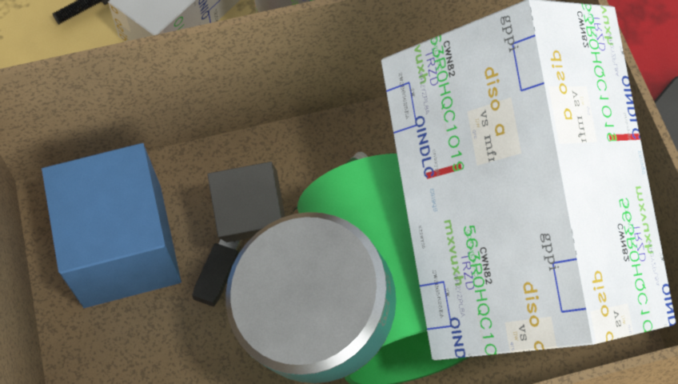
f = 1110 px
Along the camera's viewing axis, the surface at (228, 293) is 57.6 centimeters out.
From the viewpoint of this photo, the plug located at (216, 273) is 69.6 centimeters away.
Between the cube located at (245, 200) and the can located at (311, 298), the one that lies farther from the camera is the cube.
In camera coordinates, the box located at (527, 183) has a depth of 51.6 centimeters.
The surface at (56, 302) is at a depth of 69.7 centimeters.
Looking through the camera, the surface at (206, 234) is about 71.8 centimeters away.
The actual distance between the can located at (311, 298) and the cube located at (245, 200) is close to 11.1 centimeters.
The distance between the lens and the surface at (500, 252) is 53.1 centimeters.
